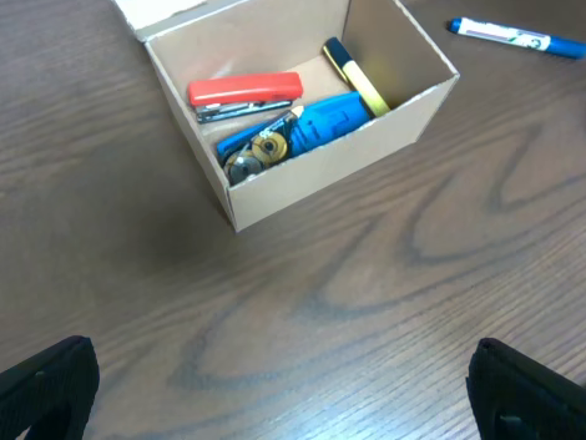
Question: Which way must you shift to be aligned with the yellow highlighter: left or right?
Answer: right

Question: Move the end effector until it points at the lid — how far in each direction, sideways and vertical (cm)?
Answer: left by 12.6cm, up by 8.0cm

Question: whats the distance gripper tips -> the box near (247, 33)
Measure in cm.
Answer: approx. 30.7cm

Question: Quick check: fingertips to the yellow highlighter, along the approach axis, how far (cm)?
Answer: approx. 33.3cm

Question: What is the projected distance from the fingertips to the lid along the approach direction (cm)?
Answer: approx. 38.8cm

